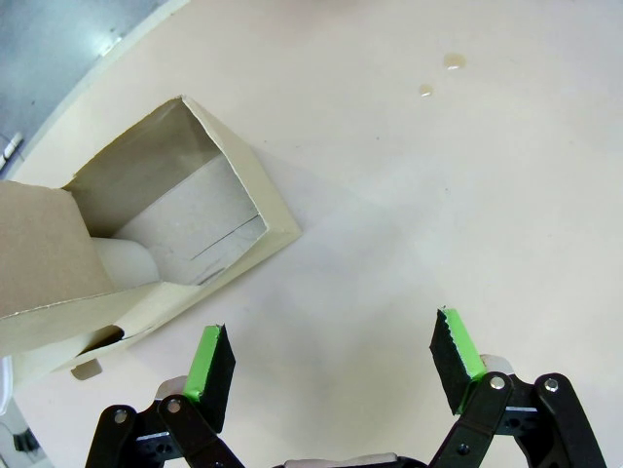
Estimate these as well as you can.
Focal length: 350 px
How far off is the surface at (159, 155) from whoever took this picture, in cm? 20.4
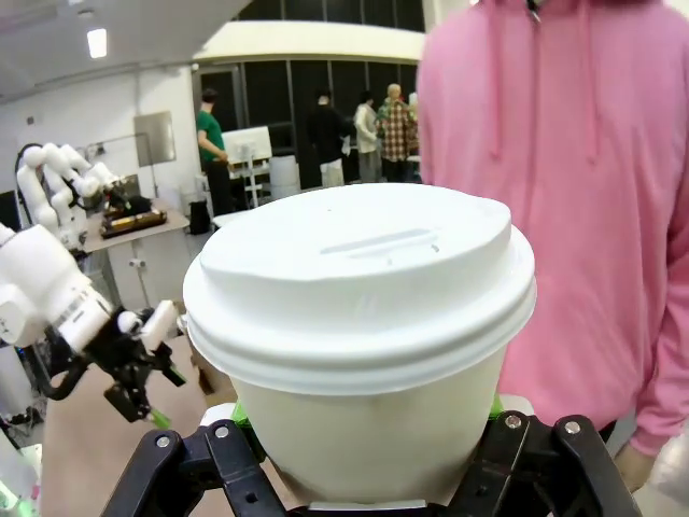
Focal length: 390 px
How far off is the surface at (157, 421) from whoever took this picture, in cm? 48.4
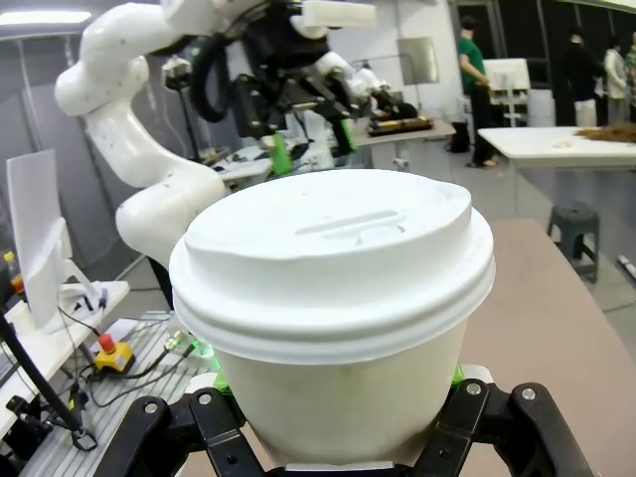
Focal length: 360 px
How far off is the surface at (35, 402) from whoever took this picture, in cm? 60.4
